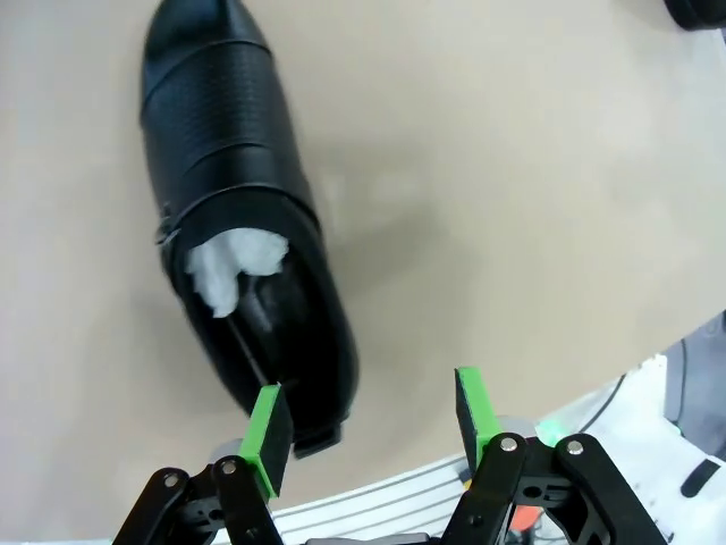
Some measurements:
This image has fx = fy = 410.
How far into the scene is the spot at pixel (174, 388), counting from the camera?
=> 25.7 cm
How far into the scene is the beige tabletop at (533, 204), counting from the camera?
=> 27.1 cm
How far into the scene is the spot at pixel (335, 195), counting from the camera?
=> 25.0 cm
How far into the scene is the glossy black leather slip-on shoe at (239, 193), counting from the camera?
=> 15.4 cm
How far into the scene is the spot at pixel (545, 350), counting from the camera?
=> 29.5 cm
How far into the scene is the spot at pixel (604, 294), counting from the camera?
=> 29.6 cm
